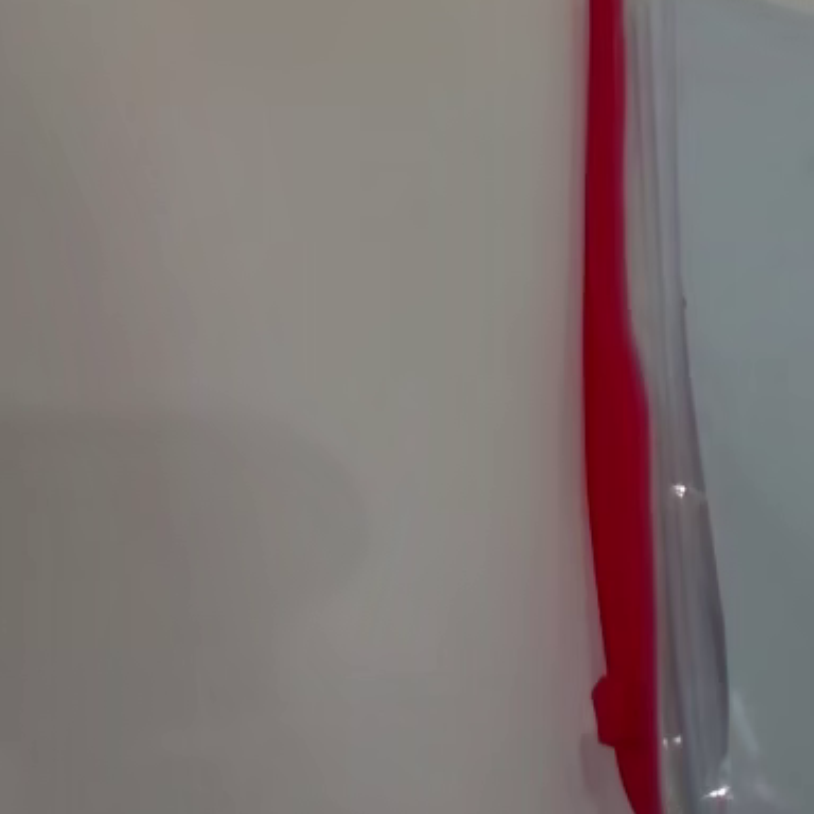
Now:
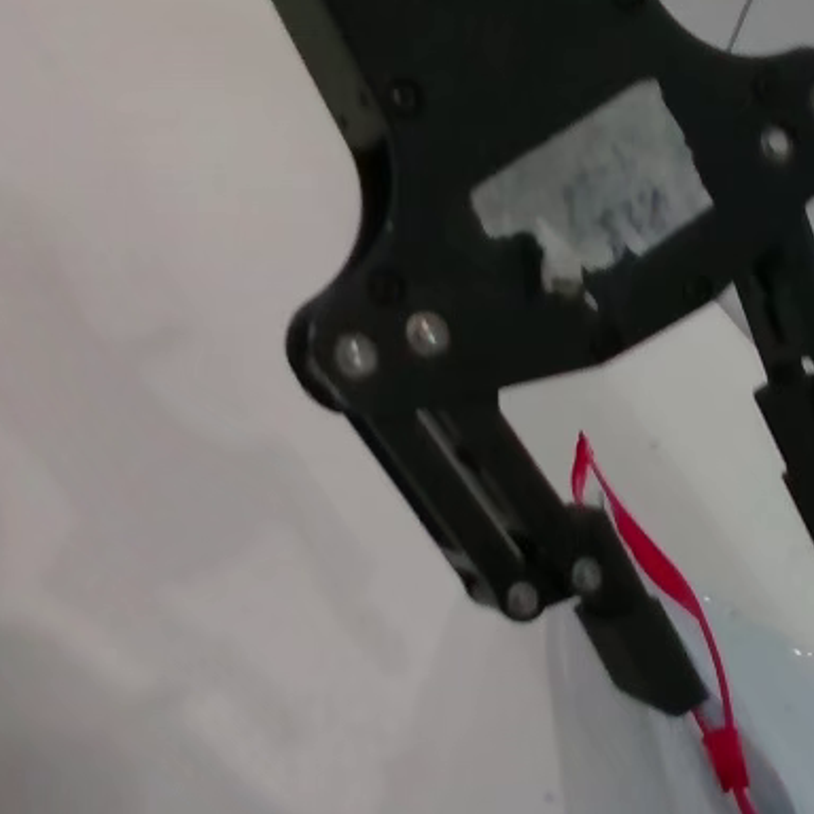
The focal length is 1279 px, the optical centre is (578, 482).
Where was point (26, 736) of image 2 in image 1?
[19, 78]
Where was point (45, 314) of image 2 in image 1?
out of view
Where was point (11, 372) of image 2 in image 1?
out of view
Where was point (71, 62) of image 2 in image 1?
out of view
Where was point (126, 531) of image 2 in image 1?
out of view
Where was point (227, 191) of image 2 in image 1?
out of view
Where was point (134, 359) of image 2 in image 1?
out of view
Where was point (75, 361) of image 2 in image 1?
out of view
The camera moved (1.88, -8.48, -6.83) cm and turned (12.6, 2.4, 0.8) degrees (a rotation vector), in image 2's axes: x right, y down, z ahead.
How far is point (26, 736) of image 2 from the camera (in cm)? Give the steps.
Match in image 1: (19, 78)
Lens distortion: small
Without the rotation = (19, 78) rotated by (-12.6, -2.4, -0.8) degrees = (-24, 375)
Shift in y = 375 − 736 = -361 px
Pixels from centre = 375 − 482 = -107 px
Depth = (focal length × move down − pixels from centre × move ahead) / shift = (1279 × (-8.48) − (-107) × (-6.83)) / (-361) = (-10845.92 − 730.81) / (-361) = -11576.73 / (-361) = 32.1 cm
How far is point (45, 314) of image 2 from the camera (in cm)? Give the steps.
Match in image 1: out of view, so can't triangulate
Depth by eye ≈ 43.5 cm
